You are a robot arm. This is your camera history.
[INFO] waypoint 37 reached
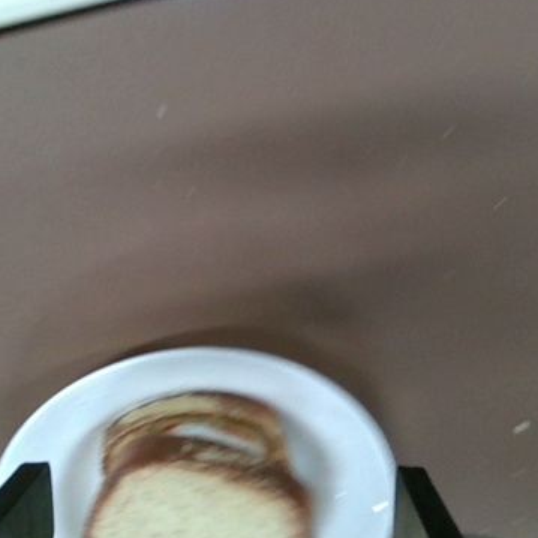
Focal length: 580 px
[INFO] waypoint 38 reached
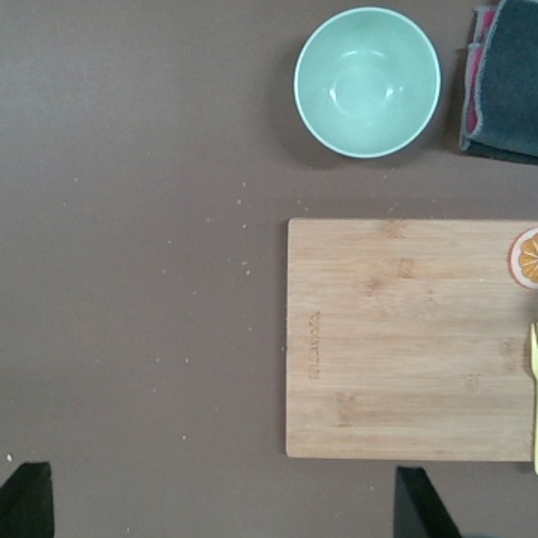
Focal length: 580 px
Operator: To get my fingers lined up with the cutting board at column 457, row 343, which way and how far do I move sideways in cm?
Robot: right 19.5 centimetres
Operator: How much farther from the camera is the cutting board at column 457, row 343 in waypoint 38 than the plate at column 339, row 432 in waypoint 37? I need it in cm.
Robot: 23.5 centimetres
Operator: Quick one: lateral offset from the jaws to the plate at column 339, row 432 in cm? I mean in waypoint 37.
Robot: right 5.1 centimetres
